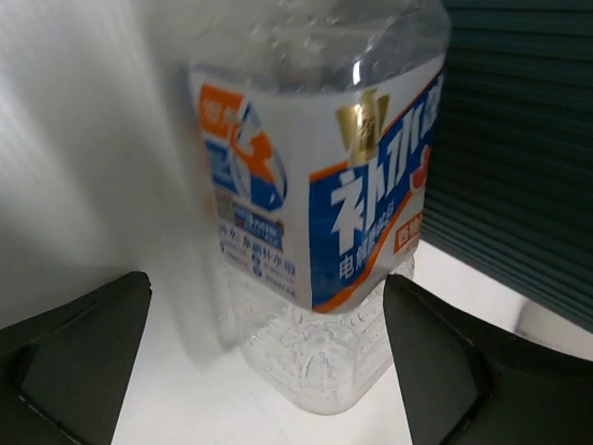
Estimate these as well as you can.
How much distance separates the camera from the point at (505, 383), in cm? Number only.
6.8
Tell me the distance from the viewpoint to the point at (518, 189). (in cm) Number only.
13.4
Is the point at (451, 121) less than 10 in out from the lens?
yes
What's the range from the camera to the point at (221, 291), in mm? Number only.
181
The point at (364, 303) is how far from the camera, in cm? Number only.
13.9
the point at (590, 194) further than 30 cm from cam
no
